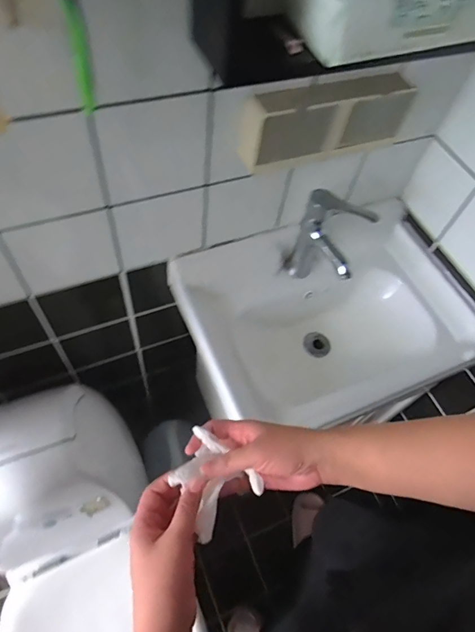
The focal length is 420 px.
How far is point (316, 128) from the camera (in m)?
0.572
